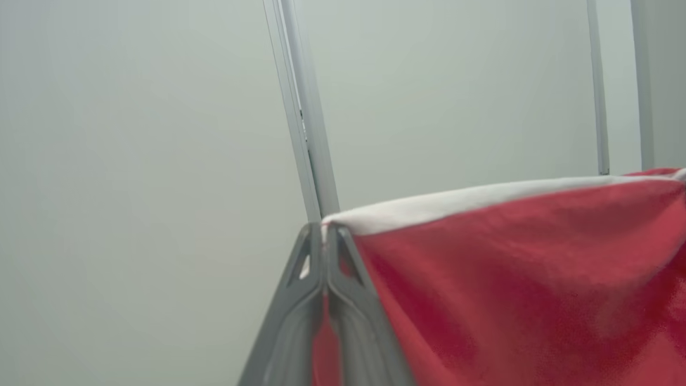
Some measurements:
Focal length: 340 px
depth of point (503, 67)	0.938 m
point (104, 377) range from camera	0.498 m
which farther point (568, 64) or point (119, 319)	point (568, 64)
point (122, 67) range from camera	0.518 m
